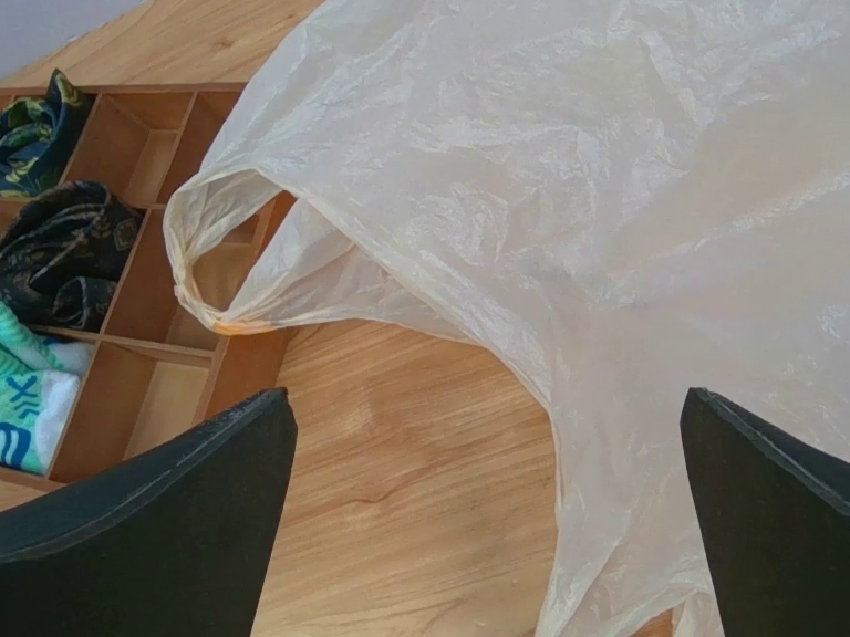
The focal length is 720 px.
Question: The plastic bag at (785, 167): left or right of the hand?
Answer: right

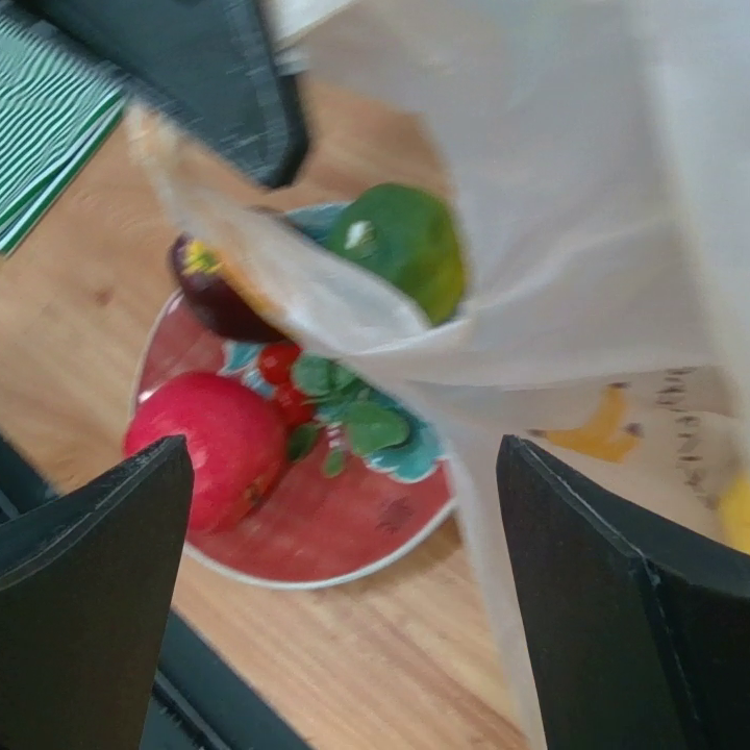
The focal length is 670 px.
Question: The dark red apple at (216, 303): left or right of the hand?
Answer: left

